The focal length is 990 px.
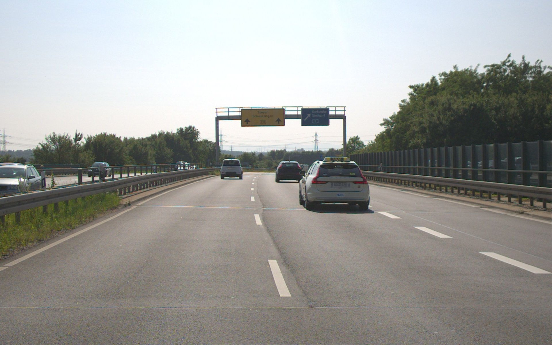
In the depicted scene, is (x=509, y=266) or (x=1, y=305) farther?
(x=509, y=266)

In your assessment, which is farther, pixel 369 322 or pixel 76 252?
pixel 76 252

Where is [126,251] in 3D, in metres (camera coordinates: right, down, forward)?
(-2.39, 1.32, 15.86)

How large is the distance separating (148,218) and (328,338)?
655 inches

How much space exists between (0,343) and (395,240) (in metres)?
11.7

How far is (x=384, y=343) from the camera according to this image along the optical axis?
8246 mm

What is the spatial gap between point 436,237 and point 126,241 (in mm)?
6203

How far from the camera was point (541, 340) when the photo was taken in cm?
835

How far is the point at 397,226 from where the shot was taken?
22786 millimetres

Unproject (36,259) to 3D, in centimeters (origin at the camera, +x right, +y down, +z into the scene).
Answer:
(-352, 133, 1461)

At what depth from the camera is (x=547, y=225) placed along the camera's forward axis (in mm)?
23507

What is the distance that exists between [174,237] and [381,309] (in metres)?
9.22

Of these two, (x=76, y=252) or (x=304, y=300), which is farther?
(x=76, y=252)

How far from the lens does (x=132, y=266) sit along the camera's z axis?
13.9m

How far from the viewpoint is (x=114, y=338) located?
8341 mm

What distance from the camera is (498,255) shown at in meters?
16.0

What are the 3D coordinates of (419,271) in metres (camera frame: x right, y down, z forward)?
(2.00, 1.40, 13.55)

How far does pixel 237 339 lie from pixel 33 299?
10.1 feet

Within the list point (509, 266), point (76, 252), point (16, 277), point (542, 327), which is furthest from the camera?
point (76, 252)

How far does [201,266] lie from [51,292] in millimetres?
3235

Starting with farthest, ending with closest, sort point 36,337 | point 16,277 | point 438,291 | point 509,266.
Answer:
point 509,266 → point 16,277 → point 438,291 → point 36,337

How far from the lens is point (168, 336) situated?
843cm

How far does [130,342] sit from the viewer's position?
8132 mm
